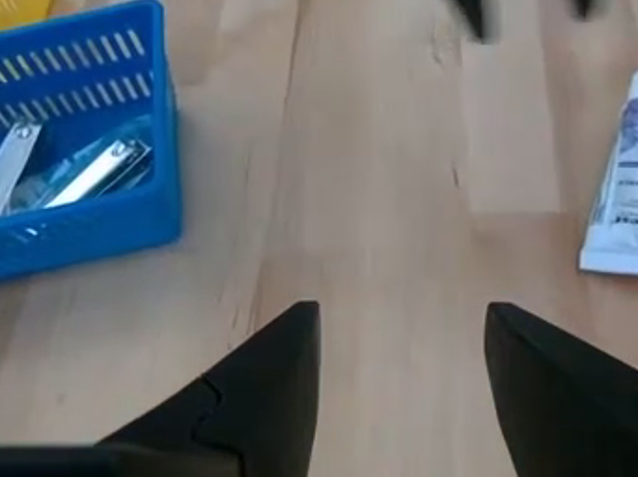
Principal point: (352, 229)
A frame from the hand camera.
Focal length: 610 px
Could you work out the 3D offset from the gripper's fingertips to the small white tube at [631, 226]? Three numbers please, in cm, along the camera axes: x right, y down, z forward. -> (10.4, -2.0, 13.6)
